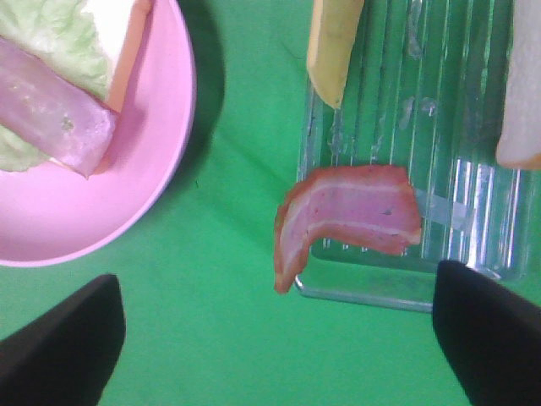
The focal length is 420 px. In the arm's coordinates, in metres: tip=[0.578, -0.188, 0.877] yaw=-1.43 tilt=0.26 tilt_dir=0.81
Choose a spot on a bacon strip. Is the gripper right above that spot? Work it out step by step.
Bacon strip: at (363, 206)
Spot straight below the gripper: (289, 242)
Error right in the image ≈ 0.036 m
Error up in the image ≈ 0.003 m
Image right, in the arm's axes = (cos(yaw), sin(yaw)) = (cos(-1.43), sin(-1.43)) = (0.140, -0.990)
Image up, in the arm's axes = (-sin(yaw), cos(yaw)) = (0.990, 0.140)
Move = error right × image right + error up × image up = 0.036 × (0.140, -0.990) + 0.003 × (0.990, 0.140) = (0.008, -0.035) m
New position = tip + move = (0.578, -0.188) + (0.008, -0.035) = (0.586, -0.223) m
Distance to move = √(0.008² + (-0.035)²) = 0.036 m
Lined up (within 0.02 m)? 0.036 ≥ 0.02, so no
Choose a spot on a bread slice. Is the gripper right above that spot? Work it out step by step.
Bread slice: at (519, 145)
Spot straight below the gripper: (289, 242)
Error right in the image ≈ 0.105 m
Error up in the image ≈ 0.040 m
Image right, in the arm's axes = (cos(yaw), sin(yaw)) = (cos(-1.43), sin(-1.43)) = (0.140, -0.990)
Image up, in the arm's axes = (-sin(yaw), cos(yaw)) = (0.990, 0.140)
Move = error right × image right + error up × image up = 0.105 × (0.140, -0.990) + 0.040 × (0.990, 0.140) = (0.054, -0.098) m
New position = tip + move = (0.578, -0.188) + (0.054, -0.098) = (0.632, -0.286) m
Distance to move = √(0.054² + (-0.098)²) = 0.112 m
Lined up (within 0.02 m)? 0.112 ≥ 0.02, so no
